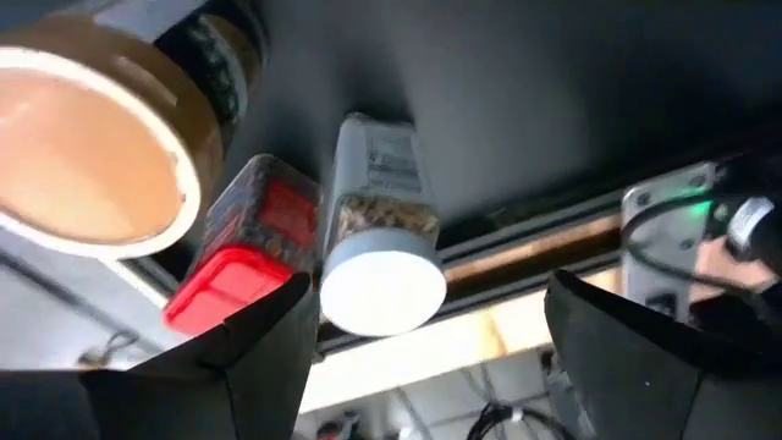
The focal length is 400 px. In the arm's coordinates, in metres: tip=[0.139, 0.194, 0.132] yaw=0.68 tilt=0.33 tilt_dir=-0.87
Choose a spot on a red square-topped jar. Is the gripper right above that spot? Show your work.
Red square-topped jar: at (244, 249)
Spot straight below the gripper: (410, 98)
Error right in the picture ~ -0.077 m
Error up in the picture ~ -0.034 m
Picture right, in the arm's axes = (cos(yaw), sin(yaw)) = (cos(0.68), sin(0.68)) = (0.778, 0.629)
Picture up, in the arm's axes = (-sin(yaw), cos(yaw)) = (-0.629, 0.778)
Move = error right * picture right + error up * picture up = -0.077 * (0.778, 0.629) + (-0.034) * (-0.629, 0.778) = (-0.039, -0.075) m
New position = tip + move = (0.139, 0.194) + (-0.039, -0.075) = (0.100, 0.119) m
Distance to move = sqrt((-0.039)**2 + (-0.075)**2) = 0.085 m
Lined up (within 0.02 m)? 0.085 >= 0.02, so no
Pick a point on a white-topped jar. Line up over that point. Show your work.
White-topped jar: at (381, 232)
Spot straight below the gripper: (410, 98)
Error right in the picture ~ -0.015 m
Error up in the picture ~ -0.015 m
Picture right, in the arm's axes = (cos(yaw), sin(yaw)) = (cos(0.68), sin(0.68)) = (0.778, 0.629)
Picture up, in the arm's axes = (-sin(yaw), cos(yaw)) = (-0.629, 0.778)
Move = error right * picture right + error up * picture up = -0.015 * (0.778, 0.629) + (-0.015) * (-0.629, 0.778) = (-0.002, -0.021) m
New position = tip + move = (0.139, 0.194) + (-0.002, -0.021) = (0.137, 0.173) m
Distance to move = sqrt((-0.002)**2 + (-0.021)**2) = 0.021 m
Lined up before the move (within 0.02 m)? 0.021 >= 0.02, so no
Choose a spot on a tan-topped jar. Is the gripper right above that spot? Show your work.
Tan-topped jar: at (91, 154)
Spot straight below the gripper: (410, 98)
Error right in the picture ~ -0.098 m
Error up in the picture ~ 0.029 m (measured in the arm's xy plane; from this camera angle, the point appears below the landing spot)
Picture right, in the arm's axes = (cos(yaw), sin(yaw)) = (cos(0.68), sin(0.68)) = (0.778, 0.629)
Picture up, in the arm's axes = (-sin(yaw), cos(yaw)) = (-0.629, 0.778)
Move = error right * picture right + error up * picture up = -0.098 * (0.778, 0.629) + 0.029 * (-0.629, 0.778) = (-0.094, -0.039) m
New position = tip + move = (0.139, 0.194) + (-0.094, -0.039) = (0.045, 0.155) m
Distance to move = sqrt((-0.094)**2 + (-0.039)**2) = 0.102 m
Lined up (within 0.02 m)? 0.102 >= 0.02, so no
